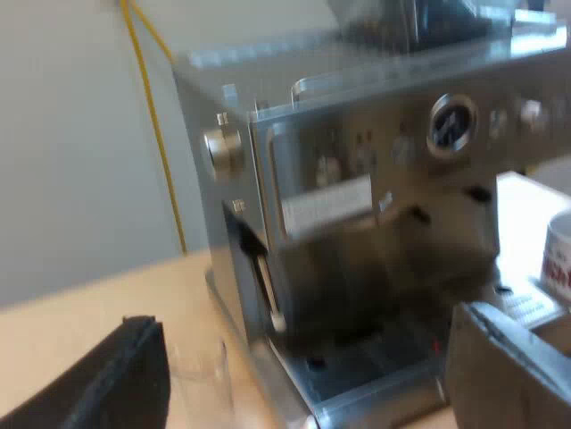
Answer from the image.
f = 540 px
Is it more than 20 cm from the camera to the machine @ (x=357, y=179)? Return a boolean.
true
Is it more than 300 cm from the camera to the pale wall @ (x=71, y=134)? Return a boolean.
false
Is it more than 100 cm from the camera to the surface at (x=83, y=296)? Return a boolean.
false
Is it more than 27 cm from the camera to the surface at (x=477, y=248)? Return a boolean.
true
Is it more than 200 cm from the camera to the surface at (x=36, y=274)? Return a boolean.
false
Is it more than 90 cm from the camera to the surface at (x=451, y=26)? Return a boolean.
false
